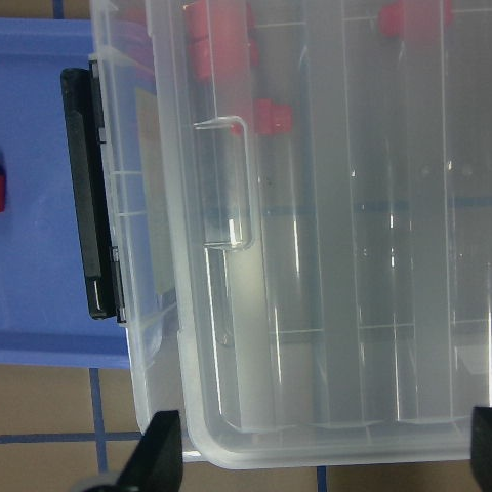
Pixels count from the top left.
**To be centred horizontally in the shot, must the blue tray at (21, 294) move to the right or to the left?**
right

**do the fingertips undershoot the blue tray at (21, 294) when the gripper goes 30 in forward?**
no

